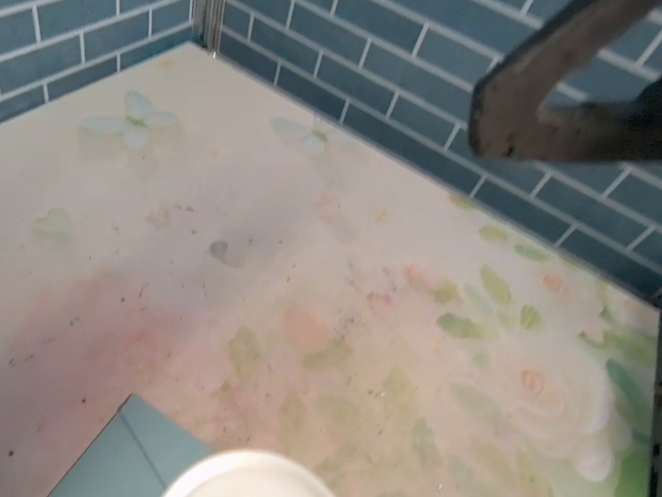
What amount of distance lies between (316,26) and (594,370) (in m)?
0.530

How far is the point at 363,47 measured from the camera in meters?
0.683

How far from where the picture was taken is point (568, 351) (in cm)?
52.0

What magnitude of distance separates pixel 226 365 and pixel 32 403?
0.497 feet

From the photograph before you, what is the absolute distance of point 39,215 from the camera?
0.400 metres

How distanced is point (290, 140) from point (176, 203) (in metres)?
0.201

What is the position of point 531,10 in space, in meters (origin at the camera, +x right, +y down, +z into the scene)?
(0.204, -0.234, 0.587)

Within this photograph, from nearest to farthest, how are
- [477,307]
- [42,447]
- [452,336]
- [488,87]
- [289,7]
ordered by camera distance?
[488,87] → [42,447] → [452,336] → [477,307] → [289,7]

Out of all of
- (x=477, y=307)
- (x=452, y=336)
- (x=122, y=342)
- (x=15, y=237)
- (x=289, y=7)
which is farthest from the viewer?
(x=289, y=7)

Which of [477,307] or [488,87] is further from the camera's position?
[477,307]

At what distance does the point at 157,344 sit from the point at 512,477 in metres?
0.312

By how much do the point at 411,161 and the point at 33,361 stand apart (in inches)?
22.67

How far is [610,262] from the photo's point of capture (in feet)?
2.231

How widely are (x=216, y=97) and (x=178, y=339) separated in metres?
0.380

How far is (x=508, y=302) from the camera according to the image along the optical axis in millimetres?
542

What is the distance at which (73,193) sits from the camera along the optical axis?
43.4 centimetres

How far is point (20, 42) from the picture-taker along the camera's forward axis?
1.562 ft

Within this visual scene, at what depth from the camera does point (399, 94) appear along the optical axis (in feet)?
2.277

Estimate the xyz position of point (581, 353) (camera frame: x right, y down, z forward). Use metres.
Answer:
(0.249, 0.106, 0.526)

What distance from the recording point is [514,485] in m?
0.389

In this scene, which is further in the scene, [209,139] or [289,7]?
[289,7]

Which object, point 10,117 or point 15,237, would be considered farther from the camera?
point 10,117

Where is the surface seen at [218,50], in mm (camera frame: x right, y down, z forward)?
(-195, -301, 770)
